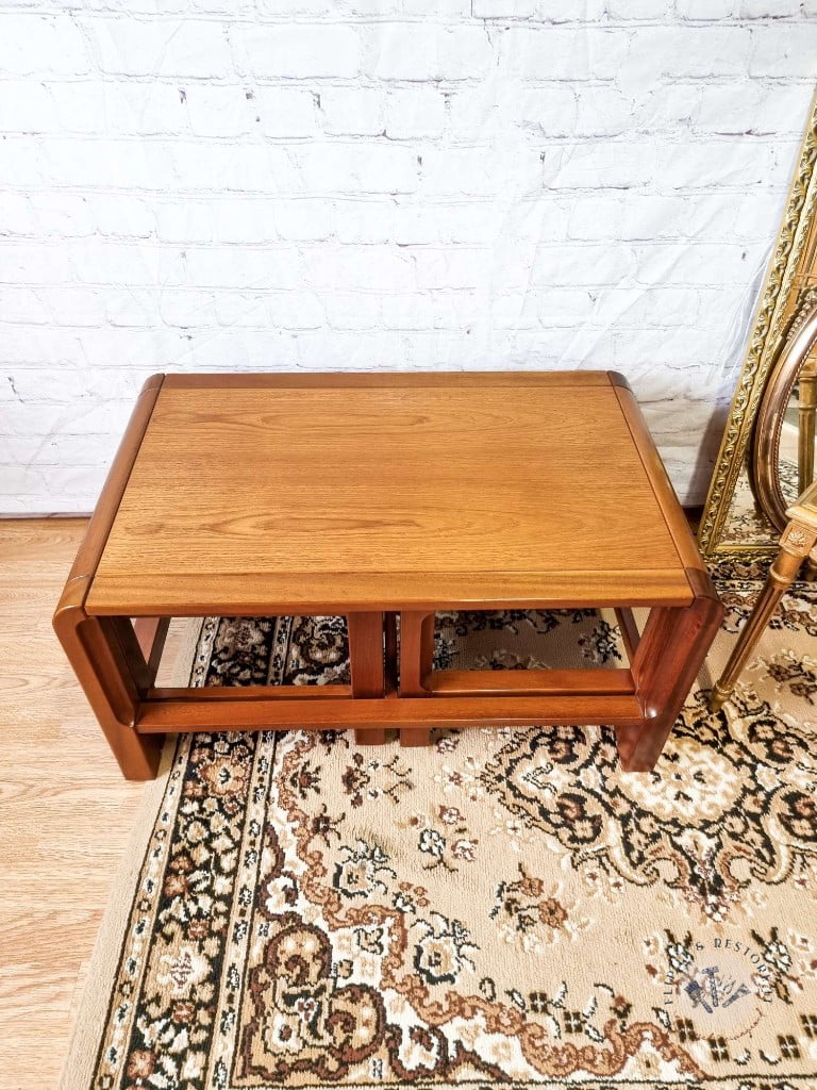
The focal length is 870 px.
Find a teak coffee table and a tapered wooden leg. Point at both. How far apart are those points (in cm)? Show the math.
Teak coffee table: pixel (387, 551), depth ≈ 106.5 cm
Tapered wooden leg: pixel (668, 670), depth ≈ 114.2 cm
Gap in the image plane ≈ 39.9 cm
Depth gap = 114.2 - 106.5 = 7.7 cm
Total distance = √(gap in the image plane² + depth gap²) = √(39.9² + 7.7²) = 40.6 cm
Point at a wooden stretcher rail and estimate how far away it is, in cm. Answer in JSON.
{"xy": [380, 712], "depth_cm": 120.2}
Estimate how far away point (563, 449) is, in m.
1.22
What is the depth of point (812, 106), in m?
1.17
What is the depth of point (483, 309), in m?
1.37
